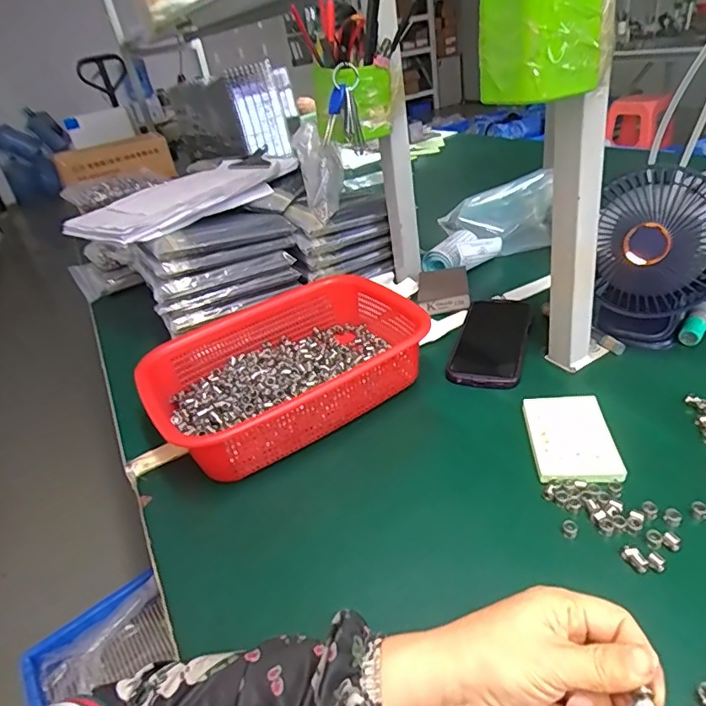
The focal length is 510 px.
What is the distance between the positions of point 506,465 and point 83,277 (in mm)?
1047

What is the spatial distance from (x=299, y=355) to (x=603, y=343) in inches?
13.64

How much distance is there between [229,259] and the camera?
0.684m

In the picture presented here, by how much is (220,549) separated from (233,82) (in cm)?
166.8

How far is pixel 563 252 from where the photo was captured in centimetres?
47.9

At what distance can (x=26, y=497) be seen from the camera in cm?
173.7

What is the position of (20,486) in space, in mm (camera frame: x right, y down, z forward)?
(-1105, 439, 1760)

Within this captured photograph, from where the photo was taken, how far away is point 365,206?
75.3 cm

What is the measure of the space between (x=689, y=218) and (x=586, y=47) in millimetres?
250

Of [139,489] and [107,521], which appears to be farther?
[107,521]

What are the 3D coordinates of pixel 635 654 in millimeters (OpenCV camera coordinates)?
(133, 141, 243)

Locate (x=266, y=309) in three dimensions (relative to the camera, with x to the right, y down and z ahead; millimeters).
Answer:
(-109, -56, 642)

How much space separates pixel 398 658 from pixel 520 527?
0.176 m

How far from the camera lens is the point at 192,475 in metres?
0.514

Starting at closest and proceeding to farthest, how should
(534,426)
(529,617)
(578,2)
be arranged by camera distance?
1. (529,617)
2. (578,2)
3. (534,426)

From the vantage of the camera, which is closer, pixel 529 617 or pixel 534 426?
pixel 529 617

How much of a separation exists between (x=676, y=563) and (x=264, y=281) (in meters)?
0.560

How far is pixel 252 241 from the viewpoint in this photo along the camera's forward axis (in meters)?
0.705

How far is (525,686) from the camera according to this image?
0.248 meters

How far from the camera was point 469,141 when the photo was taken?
5.956 ft

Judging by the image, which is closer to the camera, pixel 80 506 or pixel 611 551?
pixel 611 551

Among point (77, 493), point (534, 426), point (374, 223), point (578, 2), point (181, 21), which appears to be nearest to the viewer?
point (578, 2)

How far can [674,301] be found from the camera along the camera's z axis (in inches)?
20.02
